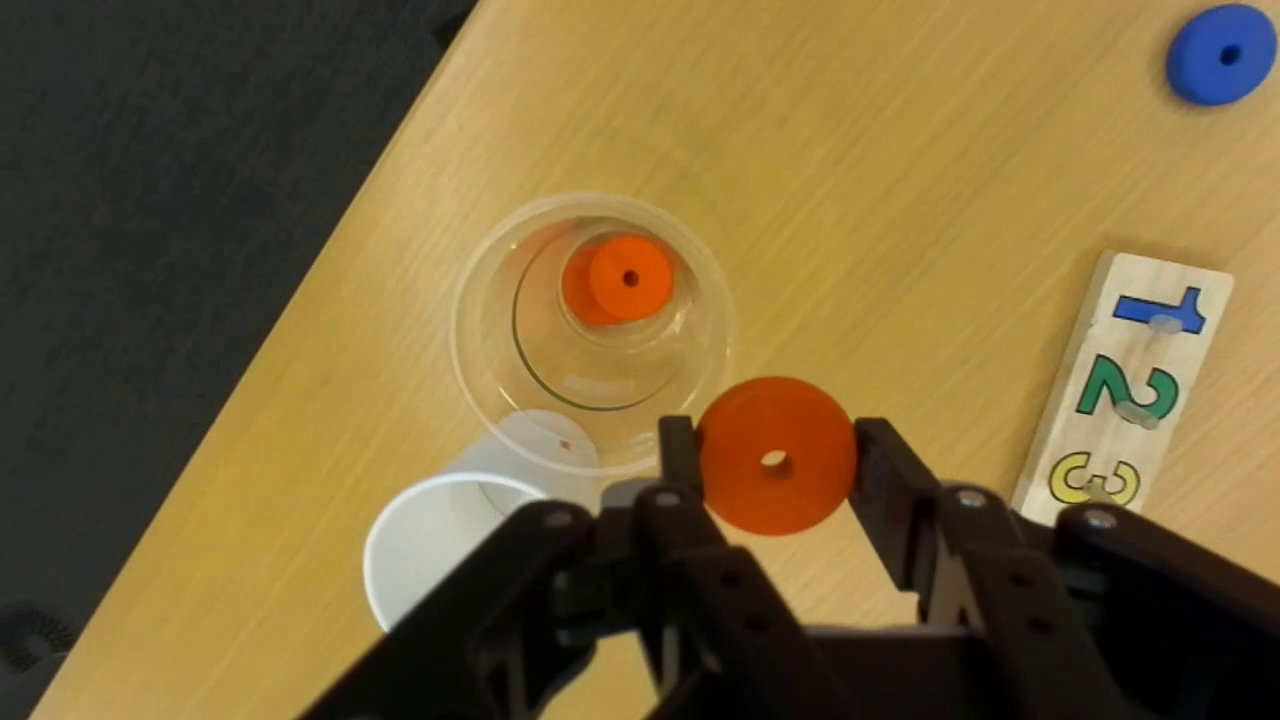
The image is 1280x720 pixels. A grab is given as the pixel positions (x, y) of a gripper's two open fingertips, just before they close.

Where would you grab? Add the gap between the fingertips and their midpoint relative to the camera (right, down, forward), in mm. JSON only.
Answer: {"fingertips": [[590, 215], [655, 333]], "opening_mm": 62, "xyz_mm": [-10, -41, 336]}

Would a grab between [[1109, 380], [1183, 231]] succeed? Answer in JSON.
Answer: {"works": false, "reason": "finger_hits_object"}

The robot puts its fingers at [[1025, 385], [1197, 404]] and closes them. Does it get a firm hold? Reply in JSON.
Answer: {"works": true}

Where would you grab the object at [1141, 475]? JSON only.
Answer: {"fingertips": [[1030, 376], [1194, 408]]}

